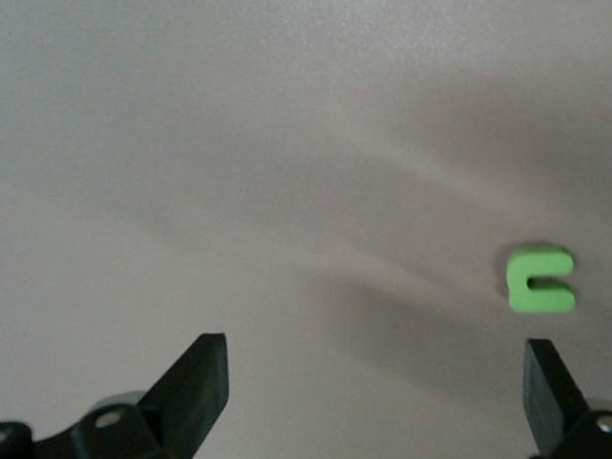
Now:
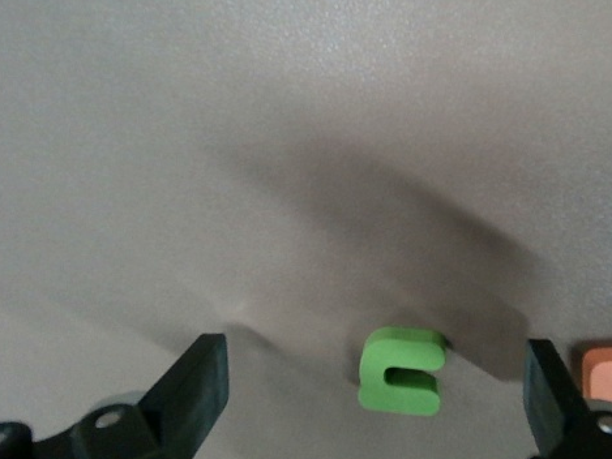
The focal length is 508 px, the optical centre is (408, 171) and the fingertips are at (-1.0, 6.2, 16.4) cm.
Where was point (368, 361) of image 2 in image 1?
[512, 274]
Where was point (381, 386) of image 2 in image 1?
[526, 293]
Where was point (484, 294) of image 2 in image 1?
[596, 209]
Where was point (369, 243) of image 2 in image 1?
[493, 182]
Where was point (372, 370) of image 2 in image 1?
[516, 281]
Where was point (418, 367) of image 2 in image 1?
[552, 274]
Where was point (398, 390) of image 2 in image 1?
[540, 294]
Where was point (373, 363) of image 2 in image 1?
[516, 275]
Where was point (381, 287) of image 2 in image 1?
[511, 216]
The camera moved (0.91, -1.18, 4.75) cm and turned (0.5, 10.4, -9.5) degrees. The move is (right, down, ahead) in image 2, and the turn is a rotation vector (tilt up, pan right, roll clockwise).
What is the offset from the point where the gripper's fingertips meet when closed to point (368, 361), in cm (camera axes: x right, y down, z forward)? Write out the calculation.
Match in image 1: (512, 274)
Lens distortion: small
With the camera's turn undone = (512, 274) rotated by (-0.5, -10.4, 9.5) degrees = (401, 285)
Parallax in y = 285 − 361 = -76 px
Pixels from centre = 285 − 171 = 114 px
Depth = (focal length × move down − pixels from centre × move ahead) ÷ parallax = (508 × (-1.18) − 114 × 4.75) ÷ (-76) = (-599.44 − 541.5) ÷ (-76) = -1140.94 ÷ (-76) = 15.0 cm
Right of the camera = (x − centre x) × depth ÷ focal length = (368 − 408) × 15.0 ÷ 508 = -1.2 cm
Down from the camera = (y − centre y) × depth ÷ focal length = (361 − 171) × 15.0 ÷ 508 = 5.6 cm
From the fingertips = (right, down, depth) − fingertips = (-1.2, 5.6, 15.0) − (-1.0, 6.2, 16.4) = (-0.2, -0.6, -1.4) cm
Would closing now pinch that exact spot? yes
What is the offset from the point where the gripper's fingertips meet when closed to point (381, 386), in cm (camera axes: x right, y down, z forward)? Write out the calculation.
Match in image 1: (526, 293)
Lens distortion: small
With the camera's turn undone = (526, 293) rotated by (-0.5, -10.4, 9.5) degrees = (411, 305)
Parallax in y = 305 − 386 = -81 px
Pixels from centre = 305 − 171 = 134 px
Depth = (focal length × move down − pixels from centre × move ahead) ÷ parallax = (508 × (-1.18) − 134 × 4.75) ÷ (-81) = (-599.44 − 636.5) ÷ (-81) = -1235.94 ÷ (-81) = 15.3 cm
Right of the camera = (x − centre x) × depth ÷ focal length = (381 − 408) × 15.3 ÷ 508 = -0.8 cm
Down from the camera = (y − centre y) × depth ÷ focal length = (386 − 171) × 15.3 ÷ 508 = 6.5 cm
From the fingertips = (right, down, depth) − fingertips = (-0.8, 6.5, 15.3) − (-1.0, 6.2, 16.4) = (0.2, 0.3, -1.1) cm
Would closing now pinch that exact spot? yes
